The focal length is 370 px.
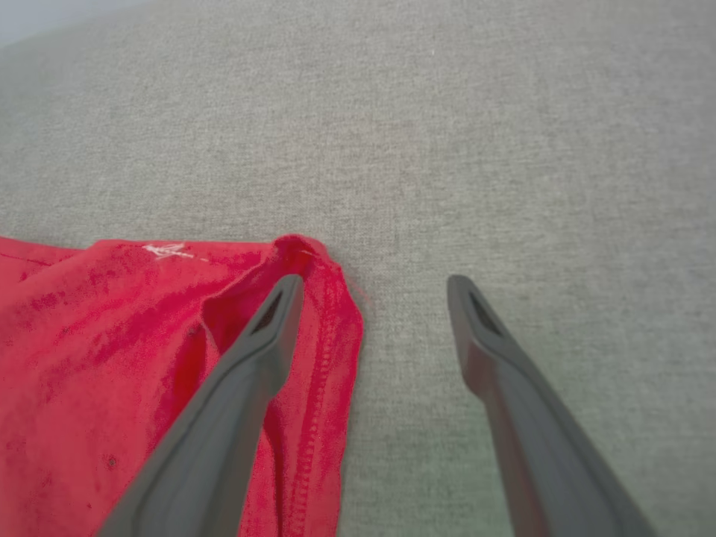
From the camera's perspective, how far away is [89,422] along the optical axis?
0.466 feet

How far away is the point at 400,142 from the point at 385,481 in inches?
5.28

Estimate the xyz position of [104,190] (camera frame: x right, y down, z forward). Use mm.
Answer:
(-133, -41, 192)

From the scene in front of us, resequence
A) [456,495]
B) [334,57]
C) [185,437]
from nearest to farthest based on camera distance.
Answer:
[185,437], [456,495], [334,57]

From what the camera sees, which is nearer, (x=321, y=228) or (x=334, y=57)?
(x=321, y=228)

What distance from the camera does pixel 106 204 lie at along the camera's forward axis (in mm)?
187

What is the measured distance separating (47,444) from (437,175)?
190mm

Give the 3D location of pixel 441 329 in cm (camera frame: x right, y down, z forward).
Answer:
(3.0, 2.2, 12.9)

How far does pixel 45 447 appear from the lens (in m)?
0.141

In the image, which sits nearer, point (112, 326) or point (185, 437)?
point (185, 437)

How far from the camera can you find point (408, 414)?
12.3 centimetres

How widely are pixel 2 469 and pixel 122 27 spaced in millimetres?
299

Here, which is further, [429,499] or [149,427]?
[149,427]

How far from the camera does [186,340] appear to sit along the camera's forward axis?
141 millimetres

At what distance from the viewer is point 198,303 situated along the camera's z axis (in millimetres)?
146

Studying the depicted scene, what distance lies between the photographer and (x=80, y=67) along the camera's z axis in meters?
0.257

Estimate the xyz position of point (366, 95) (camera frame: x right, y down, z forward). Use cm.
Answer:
(0.4, -8.6, 17.9)

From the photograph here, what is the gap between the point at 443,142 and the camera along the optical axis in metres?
0.158

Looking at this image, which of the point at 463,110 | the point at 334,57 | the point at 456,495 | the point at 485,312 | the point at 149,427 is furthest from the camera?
the point at 334,57

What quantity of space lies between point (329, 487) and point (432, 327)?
0.209 feet

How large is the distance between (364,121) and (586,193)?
10.1 cm

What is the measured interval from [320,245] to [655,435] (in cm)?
12.9

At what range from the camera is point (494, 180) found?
0.146 metres
